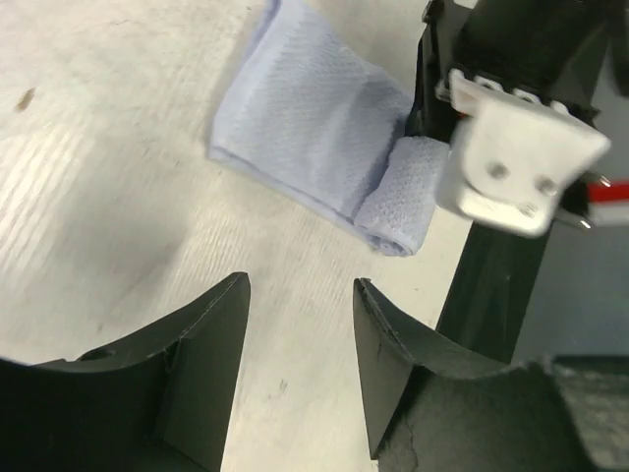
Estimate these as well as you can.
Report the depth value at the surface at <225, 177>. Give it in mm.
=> 243 mm
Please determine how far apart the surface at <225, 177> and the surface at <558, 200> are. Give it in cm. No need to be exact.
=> 18 cm
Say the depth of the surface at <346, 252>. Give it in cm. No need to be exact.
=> 30 cm
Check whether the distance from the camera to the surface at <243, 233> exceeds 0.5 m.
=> no
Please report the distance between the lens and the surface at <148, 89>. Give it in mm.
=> 216 mm
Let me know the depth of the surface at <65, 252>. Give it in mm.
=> 201 mm
